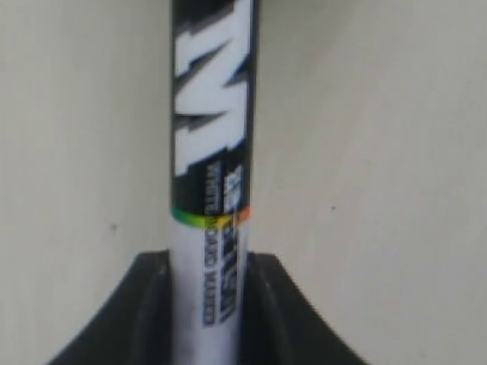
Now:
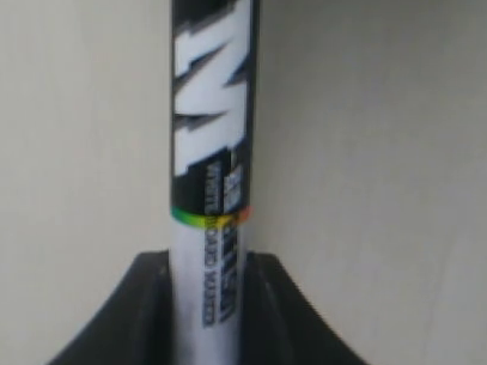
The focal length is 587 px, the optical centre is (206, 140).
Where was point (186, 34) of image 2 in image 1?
moved
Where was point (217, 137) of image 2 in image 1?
moved
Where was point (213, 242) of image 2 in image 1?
moved
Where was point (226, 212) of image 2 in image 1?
moved
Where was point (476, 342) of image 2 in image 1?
out of view
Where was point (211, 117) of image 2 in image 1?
moved
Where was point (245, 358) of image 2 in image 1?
on the gripper
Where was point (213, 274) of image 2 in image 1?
moved
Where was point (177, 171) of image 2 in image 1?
moved
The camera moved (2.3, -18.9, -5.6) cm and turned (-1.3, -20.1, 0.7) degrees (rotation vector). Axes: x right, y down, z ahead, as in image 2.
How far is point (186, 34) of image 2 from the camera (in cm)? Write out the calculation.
In image 1: it moved, so can't triangulate
Depth by eye ≈ 8.6 cm
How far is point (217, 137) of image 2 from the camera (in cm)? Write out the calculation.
In image 1: it moved, so can't triangulate
Depth by eye ≈ 9.1 cm
